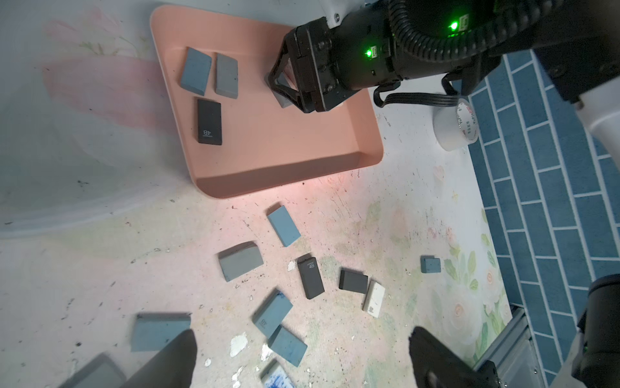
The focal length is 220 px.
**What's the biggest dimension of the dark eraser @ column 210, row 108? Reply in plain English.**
Estimated 48 millimetres.

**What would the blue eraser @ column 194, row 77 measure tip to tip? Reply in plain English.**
It's 48 millimetres long.

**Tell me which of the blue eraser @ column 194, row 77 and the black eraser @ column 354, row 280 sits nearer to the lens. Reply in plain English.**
That would be the blue eraser.

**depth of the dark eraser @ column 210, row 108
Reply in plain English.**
Its depth is about 249 millimetres.

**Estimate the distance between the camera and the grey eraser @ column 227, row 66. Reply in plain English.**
Estimated at 266 millimetres.

